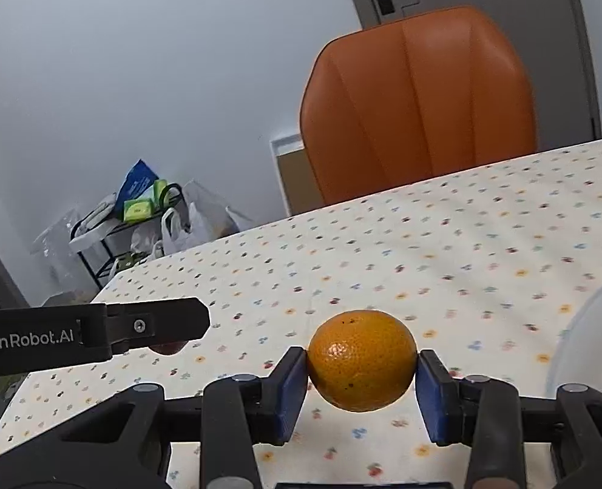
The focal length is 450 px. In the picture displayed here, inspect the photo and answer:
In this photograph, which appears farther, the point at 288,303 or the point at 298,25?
the point at 298,25

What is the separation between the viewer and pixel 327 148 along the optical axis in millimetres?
932

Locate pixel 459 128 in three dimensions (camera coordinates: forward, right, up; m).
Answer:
(0.880, 0.324, 0.244)

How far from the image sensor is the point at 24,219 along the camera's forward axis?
240.1 cm

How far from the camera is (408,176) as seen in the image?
3.170 feet

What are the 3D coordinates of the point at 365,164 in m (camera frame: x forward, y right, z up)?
(0.957, 0.137, 0.173)

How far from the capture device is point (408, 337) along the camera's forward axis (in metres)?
0.132

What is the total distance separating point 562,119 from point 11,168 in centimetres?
287.8

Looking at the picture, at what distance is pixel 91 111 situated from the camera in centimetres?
200.2

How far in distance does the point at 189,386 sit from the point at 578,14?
6.211ft

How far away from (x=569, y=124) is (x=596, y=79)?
9.41 inches

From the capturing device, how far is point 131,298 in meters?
0.506

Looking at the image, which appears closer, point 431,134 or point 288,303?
point 288,303

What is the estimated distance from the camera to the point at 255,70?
5.910 feet

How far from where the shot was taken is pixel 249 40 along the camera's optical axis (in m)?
1.740

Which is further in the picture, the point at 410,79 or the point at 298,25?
the point at 298,25

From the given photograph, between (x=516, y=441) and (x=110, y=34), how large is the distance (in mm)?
2205
